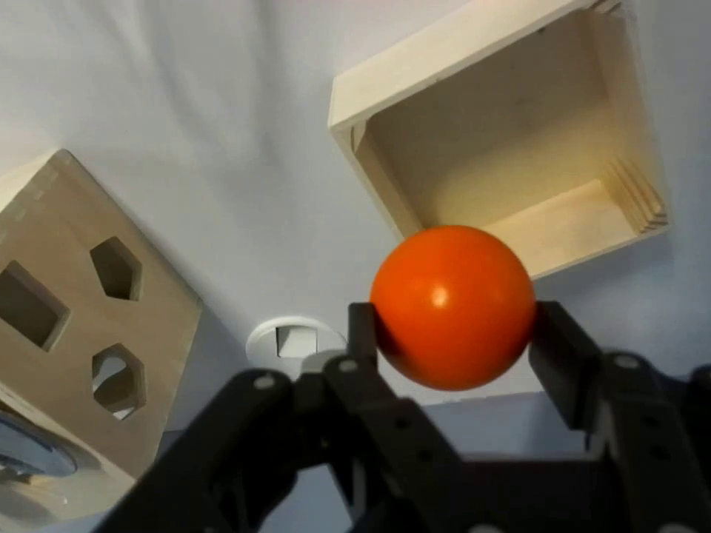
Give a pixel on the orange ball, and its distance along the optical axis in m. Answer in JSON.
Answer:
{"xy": [450, 296], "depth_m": 0.150}

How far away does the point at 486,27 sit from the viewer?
9.20 inches

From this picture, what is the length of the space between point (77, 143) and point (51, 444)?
167 mm

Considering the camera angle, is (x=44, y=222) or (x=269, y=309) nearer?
(x=44, y=222)

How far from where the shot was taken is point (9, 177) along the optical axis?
315 millimetres

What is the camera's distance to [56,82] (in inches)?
11.54

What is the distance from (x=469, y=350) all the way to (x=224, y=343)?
30.3 cm

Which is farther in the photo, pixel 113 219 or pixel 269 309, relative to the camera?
pixel 269 309

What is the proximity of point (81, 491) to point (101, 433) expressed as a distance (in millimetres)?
67

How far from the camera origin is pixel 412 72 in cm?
23.9

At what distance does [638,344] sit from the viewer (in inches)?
16.54

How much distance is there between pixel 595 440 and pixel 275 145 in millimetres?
246

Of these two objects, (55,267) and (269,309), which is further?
(269,309)

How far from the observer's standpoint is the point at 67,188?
1.006 feet

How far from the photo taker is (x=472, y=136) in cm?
30.9

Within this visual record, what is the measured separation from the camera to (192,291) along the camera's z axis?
15.20 inches

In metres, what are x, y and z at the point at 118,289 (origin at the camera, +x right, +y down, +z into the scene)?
(-0.146, 0.014, 0.334)

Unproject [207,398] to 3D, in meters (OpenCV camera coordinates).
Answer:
(-0.128, 0.114, 0.468)
